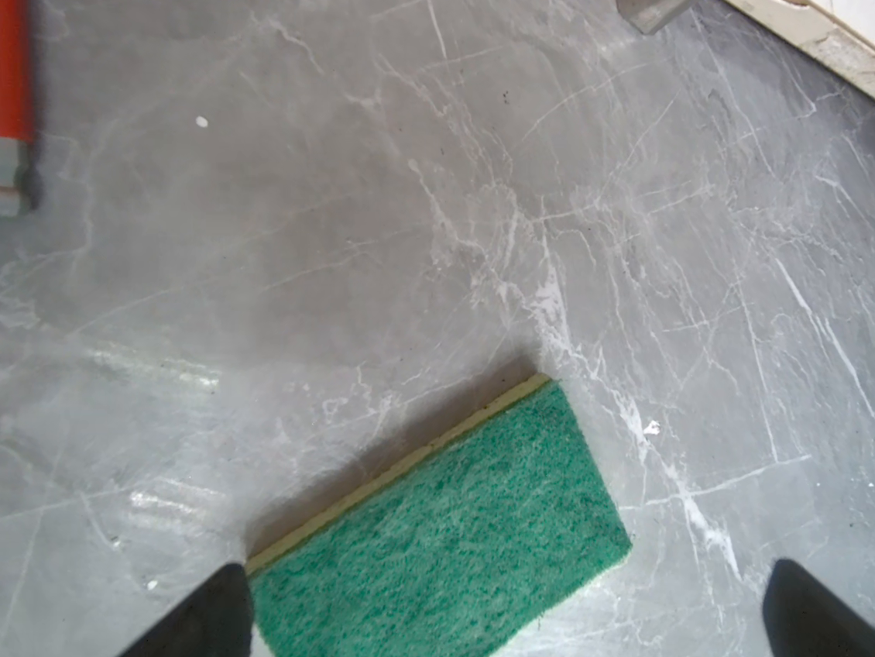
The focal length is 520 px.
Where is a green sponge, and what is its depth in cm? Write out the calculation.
Pixel: (427, 567)
Opposite edges: (385, 474), (498, 647)
Apparent size = sqrt((498 - 385)**2 + (647 - 474)**2) = 207 px
Actual size ~ 7.0 cm
Distance from the camera = focal length * actual size / apparent size = 520 * 7.0 / 207 = 17.6 cm
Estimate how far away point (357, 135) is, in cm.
17.0
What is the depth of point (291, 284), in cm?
16.6
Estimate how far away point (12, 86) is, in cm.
13.2
